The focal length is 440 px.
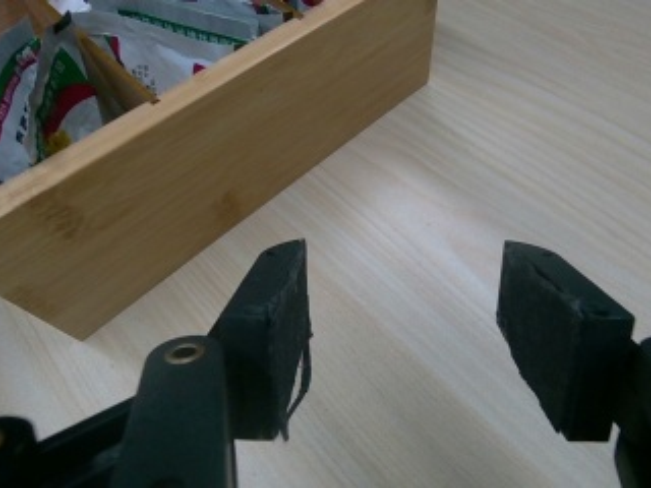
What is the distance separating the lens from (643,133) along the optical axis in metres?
0.231

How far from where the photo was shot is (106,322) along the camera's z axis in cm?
20.2

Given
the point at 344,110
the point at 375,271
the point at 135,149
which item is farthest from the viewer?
the point at 344,110

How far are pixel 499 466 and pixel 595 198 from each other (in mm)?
140

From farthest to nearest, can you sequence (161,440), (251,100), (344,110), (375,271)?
1. (344,110)
2. (375,271)
3. (251,100)
4. (161,440)

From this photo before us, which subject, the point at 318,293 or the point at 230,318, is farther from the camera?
the point at 318,293

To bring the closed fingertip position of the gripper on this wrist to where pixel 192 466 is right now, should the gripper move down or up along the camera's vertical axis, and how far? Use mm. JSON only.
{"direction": "down", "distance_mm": 18}

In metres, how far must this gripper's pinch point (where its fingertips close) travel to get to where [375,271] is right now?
0.092

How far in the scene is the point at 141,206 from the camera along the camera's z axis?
0.176 meters

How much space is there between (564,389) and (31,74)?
220 millimetres

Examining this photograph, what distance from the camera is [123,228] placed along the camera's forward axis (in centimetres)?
17.6

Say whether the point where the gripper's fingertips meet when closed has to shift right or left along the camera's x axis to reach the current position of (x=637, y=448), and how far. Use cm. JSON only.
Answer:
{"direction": "right", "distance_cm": 2.7}

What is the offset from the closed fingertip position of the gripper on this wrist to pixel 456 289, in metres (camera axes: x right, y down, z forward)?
(0.040, 0.014, 0.083)

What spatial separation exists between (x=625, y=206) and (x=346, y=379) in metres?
0.162

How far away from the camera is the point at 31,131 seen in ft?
0.570

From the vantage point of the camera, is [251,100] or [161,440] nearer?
[161,440]

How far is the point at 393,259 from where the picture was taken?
0.205 metres

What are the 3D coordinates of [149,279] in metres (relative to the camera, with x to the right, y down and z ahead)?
(-0.078, 0.016, 0.204)

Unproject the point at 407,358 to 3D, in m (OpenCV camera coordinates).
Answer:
(0.034, 0.047, 0.180)

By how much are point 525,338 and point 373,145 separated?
0.577ft

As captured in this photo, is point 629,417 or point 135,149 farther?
point 135,149

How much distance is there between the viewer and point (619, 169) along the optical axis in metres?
0.219

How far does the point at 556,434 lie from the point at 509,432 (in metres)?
0.018

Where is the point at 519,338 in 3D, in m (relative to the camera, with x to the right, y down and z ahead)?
(0.040, 0.019, 0.087)

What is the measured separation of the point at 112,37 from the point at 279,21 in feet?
0.247

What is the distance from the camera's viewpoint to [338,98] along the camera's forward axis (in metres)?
0.218

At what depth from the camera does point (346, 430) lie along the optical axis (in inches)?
6.64
